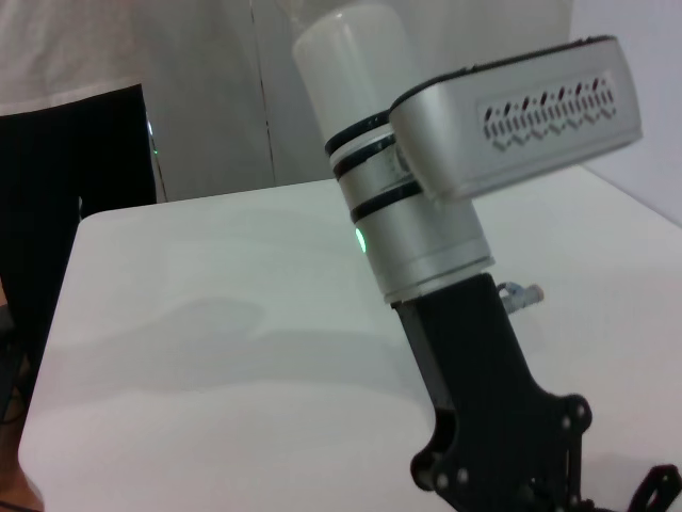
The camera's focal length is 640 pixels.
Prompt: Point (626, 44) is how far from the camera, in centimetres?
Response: Around 66.2 cm

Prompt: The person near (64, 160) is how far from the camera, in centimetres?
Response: Around 141.3 cm

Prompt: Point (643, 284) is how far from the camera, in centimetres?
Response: Around 55.7 cm

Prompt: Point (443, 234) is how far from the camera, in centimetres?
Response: Around 28.0 cm

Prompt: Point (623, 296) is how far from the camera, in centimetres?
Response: Around 54.4 cm

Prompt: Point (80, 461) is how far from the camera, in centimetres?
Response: Around 41.3 cm

